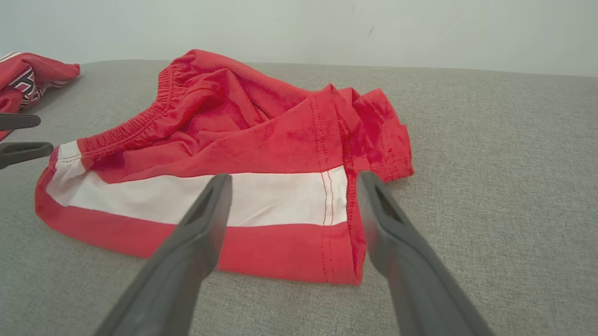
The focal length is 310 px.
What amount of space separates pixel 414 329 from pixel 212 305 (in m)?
0.169

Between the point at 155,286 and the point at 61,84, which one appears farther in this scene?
the point at 61,84

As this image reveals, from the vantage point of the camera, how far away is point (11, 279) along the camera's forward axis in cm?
24.2

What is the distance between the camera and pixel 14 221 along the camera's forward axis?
28.2 cm

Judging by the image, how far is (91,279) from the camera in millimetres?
229

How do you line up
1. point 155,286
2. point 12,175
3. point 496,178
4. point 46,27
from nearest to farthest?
point 155,286 < point 496,178 < point 12,175 < point 46,27

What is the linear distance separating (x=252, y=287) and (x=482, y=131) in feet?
0.812

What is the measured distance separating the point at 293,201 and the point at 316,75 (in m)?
0.251

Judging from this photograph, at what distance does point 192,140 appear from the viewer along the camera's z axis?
0.295m

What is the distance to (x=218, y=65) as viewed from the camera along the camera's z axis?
34.2 centimetres

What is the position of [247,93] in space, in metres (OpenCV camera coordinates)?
(-0.051, -0.075, 0.314)

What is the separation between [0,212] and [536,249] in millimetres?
456

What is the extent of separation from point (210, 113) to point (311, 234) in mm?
182

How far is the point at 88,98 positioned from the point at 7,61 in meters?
0.108

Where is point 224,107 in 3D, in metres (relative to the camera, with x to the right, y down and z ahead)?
(-0.077, -0.063, 0.325)

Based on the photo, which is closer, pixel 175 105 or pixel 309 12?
pixel 175 105

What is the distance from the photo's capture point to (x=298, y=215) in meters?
0.218

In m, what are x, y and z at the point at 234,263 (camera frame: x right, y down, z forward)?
(-0.044, 0.065, 0.210)

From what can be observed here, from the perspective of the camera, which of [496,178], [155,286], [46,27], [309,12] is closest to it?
[155,286]

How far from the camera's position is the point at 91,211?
25.2 centimetres

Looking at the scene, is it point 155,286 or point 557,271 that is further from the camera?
point 557,271

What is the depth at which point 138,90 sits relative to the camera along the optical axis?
440 millimetres

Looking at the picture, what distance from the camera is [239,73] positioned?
1.057ft
